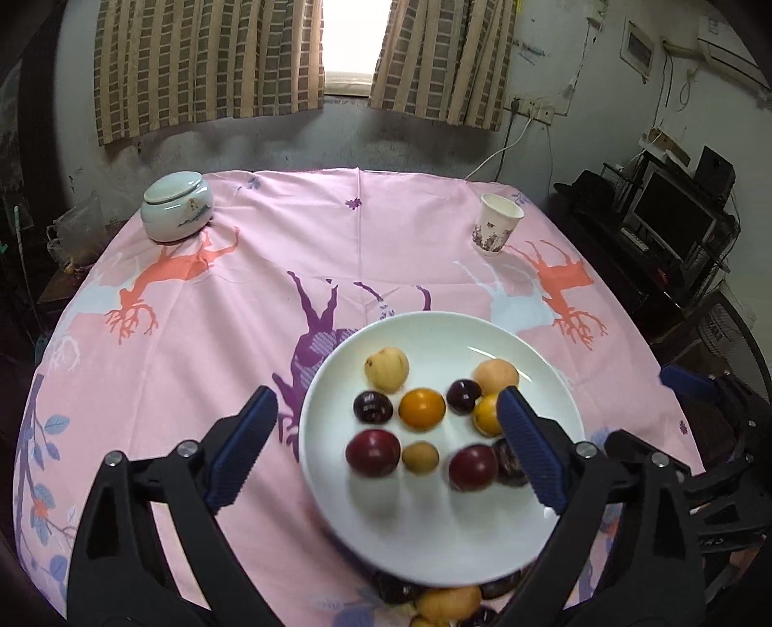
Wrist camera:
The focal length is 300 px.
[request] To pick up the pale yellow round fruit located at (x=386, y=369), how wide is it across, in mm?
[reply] approximately 39 millimetres
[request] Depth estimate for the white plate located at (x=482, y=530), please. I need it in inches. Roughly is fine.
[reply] approximately 7 inches
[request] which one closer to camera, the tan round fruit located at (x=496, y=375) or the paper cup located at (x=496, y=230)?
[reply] the tan round fruit
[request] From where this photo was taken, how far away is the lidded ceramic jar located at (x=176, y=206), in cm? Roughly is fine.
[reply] approximately 35 centimetres
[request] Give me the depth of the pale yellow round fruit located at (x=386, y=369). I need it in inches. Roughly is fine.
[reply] approximately 10 inches
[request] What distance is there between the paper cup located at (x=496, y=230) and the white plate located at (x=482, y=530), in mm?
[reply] approximately 391 millimetres
